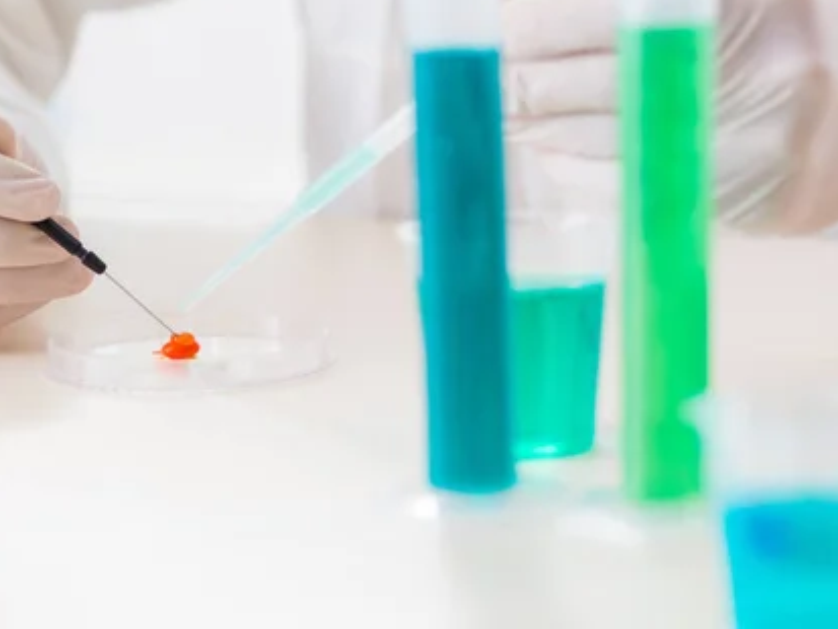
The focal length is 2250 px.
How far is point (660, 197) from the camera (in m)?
0.526
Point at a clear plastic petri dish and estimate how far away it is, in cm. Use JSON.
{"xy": [201, 374], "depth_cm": 70.6}
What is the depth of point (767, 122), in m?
0.859
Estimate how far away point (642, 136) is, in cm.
52.5
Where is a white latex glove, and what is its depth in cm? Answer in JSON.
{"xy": [751, 98], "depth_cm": 85.1}
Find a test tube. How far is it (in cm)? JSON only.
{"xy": [664, 159], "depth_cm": 52.4}
